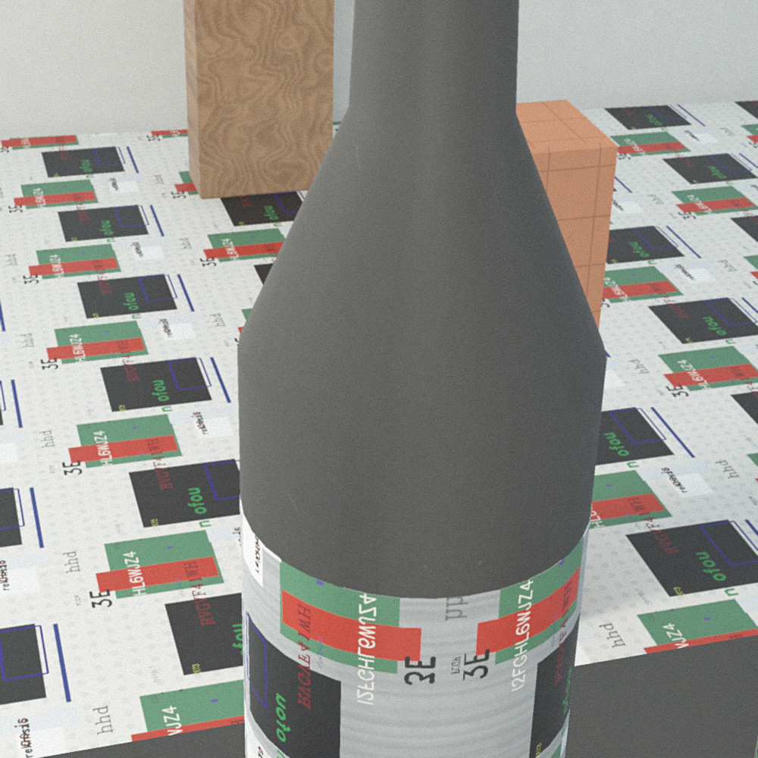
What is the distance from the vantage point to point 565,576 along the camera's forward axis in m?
0.334

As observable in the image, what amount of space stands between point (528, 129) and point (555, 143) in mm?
43

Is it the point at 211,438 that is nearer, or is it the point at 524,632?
the point at 524,632

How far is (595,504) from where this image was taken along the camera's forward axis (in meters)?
2.079

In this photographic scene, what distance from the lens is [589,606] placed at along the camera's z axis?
189.2 centimetres

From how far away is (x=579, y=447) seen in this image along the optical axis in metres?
0.319

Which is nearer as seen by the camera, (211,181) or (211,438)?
(211,438)

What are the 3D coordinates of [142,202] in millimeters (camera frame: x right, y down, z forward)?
(-424, -317, 2891)

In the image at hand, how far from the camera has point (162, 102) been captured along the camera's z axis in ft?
10.415

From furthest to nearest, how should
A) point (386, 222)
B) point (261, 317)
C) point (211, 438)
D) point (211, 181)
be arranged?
1. point (211, 181)
2. point (211, 438)
3. point (261, 317)
4. point (386, 222)

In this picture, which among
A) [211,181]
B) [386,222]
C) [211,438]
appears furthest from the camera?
[211,181]

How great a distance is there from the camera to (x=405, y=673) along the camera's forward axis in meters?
0.326

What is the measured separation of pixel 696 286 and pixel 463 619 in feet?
7.826

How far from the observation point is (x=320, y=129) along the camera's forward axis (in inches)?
114.20

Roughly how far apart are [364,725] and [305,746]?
0.018m

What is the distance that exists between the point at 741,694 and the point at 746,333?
2041mm

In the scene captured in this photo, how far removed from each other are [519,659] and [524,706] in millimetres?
14

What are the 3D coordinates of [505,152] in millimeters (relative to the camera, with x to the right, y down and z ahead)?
(23, -42, 299)

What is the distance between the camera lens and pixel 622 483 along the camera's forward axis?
212.3 cm

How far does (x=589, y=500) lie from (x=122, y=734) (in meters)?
1.425

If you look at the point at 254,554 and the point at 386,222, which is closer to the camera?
the point at 386,222

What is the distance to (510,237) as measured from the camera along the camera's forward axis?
0.985ft

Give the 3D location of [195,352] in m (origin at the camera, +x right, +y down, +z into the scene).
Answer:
(-0.274, -0.039, 2.406)
